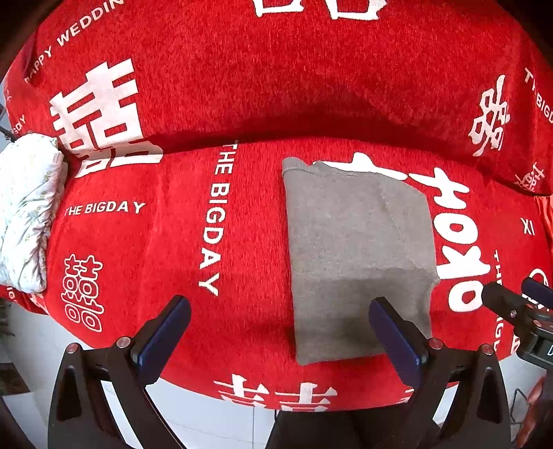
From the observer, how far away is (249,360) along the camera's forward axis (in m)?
0.279

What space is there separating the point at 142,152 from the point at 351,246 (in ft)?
1.678

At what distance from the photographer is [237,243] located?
12.91 inches

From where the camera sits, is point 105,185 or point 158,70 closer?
point 158,70

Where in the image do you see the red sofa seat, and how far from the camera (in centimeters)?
[166, 249], 34.4 centimeters

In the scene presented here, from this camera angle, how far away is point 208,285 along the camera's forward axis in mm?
311

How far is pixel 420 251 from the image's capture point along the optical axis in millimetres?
266

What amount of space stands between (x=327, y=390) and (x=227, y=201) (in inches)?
14.04

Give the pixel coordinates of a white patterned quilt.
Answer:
(28, 211)

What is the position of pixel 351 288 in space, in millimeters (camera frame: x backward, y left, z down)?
(-253, -92, 67)

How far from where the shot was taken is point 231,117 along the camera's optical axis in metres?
0.330

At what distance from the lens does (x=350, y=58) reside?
0.219 meters

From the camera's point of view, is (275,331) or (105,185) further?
(105,185)

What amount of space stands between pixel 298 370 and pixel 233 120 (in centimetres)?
42.3

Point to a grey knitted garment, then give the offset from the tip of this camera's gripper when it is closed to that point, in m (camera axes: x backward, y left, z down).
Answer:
(356, 249), offset (-0.137, -0.102, -0.017)

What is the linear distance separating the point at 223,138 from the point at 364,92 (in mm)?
276

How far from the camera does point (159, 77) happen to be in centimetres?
26.7

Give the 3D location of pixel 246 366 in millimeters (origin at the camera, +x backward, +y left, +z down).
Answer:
(-278, 48, 199)

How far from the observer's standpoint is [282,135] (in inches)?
15.11

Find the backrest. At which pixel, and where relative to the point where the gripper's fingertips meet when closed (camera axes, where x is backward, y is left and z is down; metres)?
(277,69), offset (-0.120, 0.002, -0.283)
